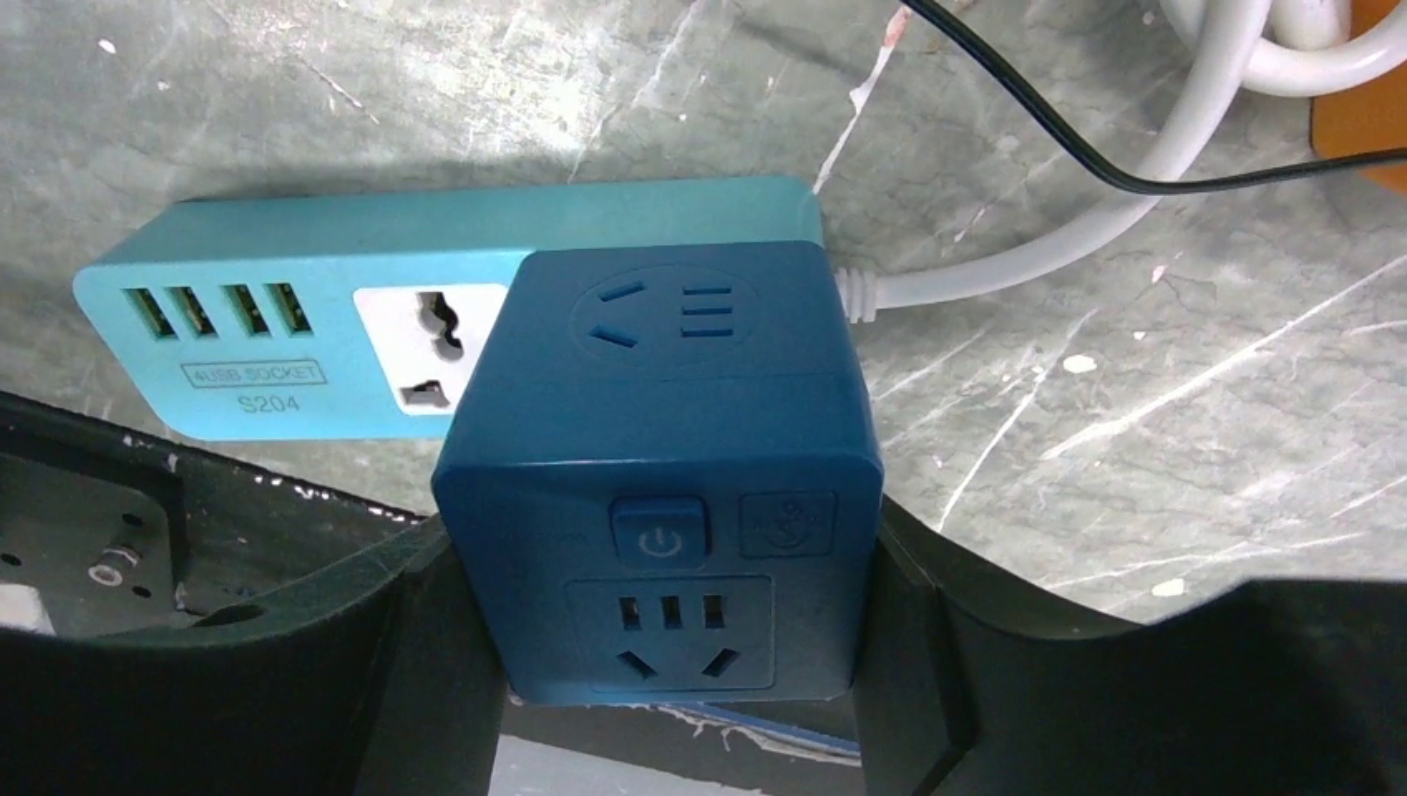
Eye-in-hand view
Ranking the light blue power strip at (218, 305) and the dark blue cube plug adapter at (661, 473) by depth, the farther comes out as the light blue power strip.
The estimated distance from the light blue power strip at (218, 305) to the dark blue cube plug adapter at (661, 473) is 12 centimetres.
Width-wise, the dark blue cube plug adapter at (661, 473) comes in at 6 centimetres.
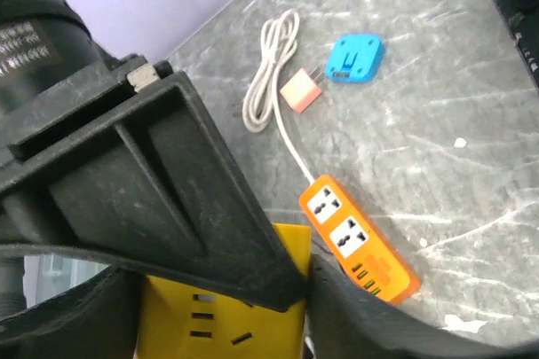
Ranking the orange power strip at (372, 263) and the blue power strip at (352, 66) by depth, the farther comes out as the blue power strip.
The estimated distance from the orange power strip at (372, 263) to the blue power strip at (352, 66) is 25 centimetres.
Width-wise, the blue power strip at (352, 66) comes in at 7 centimetres.
